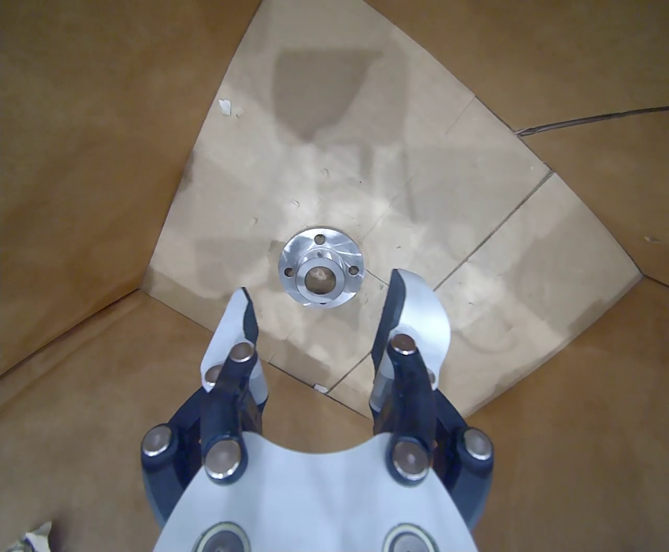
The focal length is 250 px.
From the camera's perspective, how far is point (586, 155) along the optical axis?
10.2 centimetres

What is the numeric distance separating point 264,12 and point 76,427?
0.223 metres

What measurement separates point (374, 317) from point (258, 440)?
0.134 m

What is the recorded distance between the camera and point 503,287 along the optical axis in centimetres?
17.0

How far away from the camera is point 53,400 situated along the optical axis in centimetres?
11.2

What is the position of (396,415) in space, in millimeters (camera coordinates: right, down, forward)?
(18, 35, 66)

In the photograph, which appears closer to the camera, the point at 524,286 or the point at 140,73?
the point at 140,73

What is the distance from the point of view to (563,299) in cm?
17.0

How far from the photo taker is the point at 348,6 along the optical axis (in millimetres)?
118

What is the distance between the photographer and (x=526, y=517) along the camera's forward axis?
0.472 ft

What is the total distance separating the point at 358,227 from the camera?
0.163 m

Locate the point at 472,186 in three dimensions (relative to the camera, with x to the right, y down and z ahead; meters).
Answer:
(0.085, -0.056, 0.147)

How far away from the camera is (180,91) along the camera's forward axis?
0.363 feet

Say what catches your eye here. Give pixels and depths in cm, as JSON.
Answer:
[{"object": "round metal flange", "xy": [321, 271], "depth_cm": 17.2}]

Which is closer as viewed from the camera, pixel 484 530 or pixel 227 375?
pixel 227 375

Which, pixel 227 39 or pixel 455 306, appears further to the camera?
pixel 455 306

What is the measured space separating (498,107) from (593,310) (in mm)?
158

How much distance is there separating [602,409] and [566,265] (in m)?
0.090
